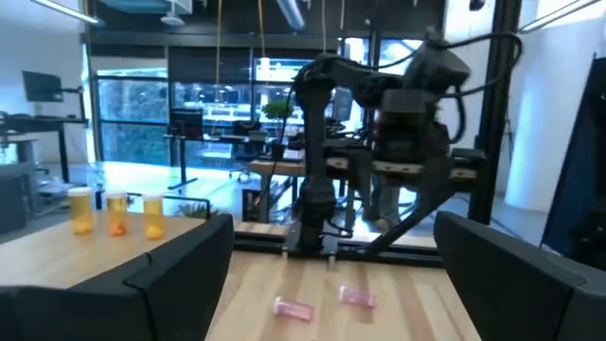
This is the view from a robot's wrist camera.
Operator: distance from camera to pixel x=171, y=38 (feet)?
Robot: 14.5 feet
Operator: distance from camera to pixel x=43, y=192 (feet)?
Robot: 11.1 feet
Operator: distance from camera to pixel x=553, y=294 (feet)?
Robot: 0.2 feet
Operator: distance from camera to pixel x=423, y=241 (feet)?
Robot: 2.6 feet
